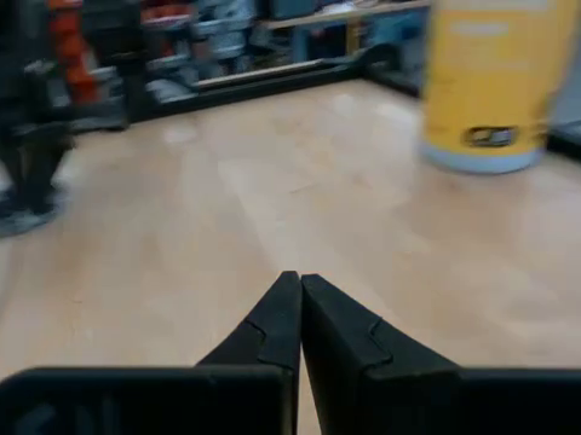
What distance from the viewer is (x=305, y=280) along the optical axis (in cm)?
10.0

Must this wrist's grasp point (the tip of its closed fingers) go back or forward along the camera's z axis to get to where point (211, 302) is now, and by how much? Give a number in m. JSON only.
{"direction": "forward", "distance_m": 0.149}

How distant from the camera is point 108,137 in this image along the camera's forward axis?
547 mm

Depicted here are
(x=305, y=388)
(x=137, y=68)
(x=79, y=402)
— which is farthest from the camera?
(x=137, y=68)

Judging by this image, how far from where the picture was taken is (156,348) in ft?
0.749

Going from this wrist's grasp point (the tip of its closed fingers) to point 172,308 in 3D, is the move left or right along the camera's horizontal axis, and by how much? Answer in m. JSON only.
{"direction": "left", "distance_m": 0.080}

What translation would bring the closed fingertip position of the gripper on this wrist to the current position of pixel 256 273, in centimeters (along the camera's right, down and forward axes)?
(-2.7, 2.1, 17.1)

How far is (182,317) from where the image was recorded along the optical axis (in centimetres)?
24.8

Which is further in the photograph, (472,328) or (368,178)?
(368,178)

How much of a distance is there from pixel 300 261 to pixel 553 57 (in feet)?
0.839

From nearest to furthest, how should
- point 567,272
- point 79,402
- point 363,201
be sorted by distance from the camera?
point 79,402 < point 567,272 < point 363,201

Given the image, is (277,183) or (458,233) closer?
(458,233)

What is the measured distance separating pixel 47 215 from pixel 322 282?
14.04 inches

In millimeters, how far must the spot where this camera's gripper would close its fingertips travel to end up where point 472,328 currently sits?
166

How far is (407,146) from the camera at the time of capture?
0.444 meters

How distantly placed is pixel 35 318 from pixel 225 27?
78.04 inches

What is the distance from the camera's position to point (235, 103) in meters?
0.629

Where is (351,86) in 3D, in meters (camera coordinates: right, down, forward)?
(0.099, -0.218, 0.659)

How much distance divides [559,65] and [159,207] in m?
0.363

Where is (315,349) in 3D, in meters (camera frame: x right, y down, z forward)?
(0.005, 0.029, 0.085)

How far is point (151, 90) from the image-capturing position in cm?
56.8

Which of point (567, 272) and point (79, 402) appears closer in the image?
point (79, 402)

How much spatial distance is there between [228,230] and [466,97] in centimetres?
23.4

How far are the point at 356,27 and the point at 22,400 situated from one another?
2.314 metres

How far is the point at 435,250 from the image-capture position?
29.3 centimetres

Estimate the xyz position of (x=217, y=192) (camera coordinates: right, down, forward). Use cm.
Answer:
(-7.4, -2.5, 38.6)

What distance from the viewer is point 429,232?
31.1 centimetres
